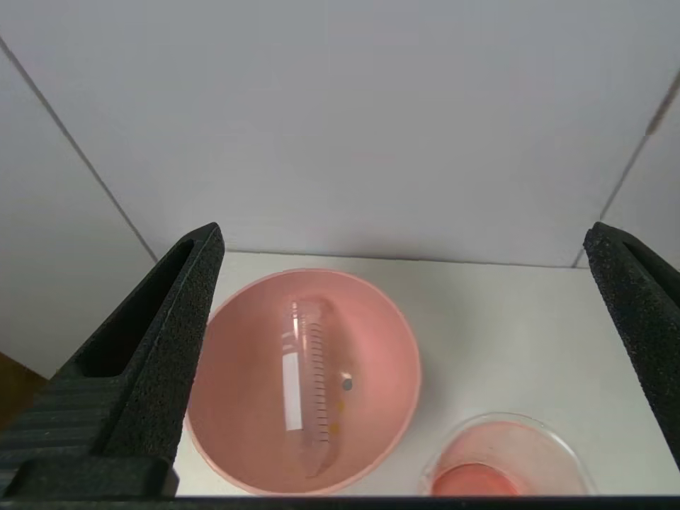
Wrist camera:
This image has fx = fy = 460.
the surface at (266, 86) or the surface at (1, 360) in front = surface at (266, 86)
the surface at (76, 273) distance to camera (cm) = 51.3
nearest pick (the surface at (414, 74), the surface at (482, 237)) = surface at (414, 74)
